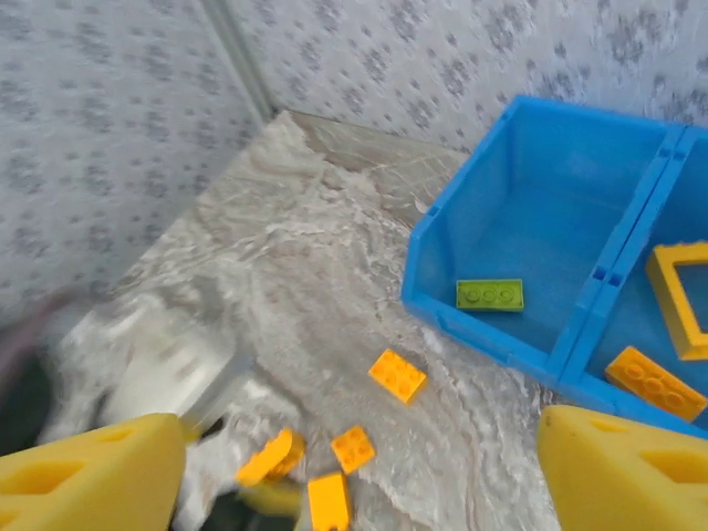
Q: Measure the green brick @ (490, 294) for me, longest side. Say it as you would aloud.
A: Sixty-four millimetres.
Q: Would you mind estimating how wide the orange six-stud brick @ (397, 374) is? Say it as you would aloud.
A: Thirty-two millimetres.
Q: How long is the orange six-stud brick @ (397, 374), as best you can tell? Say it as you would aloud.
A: Forty-eight millimetres.
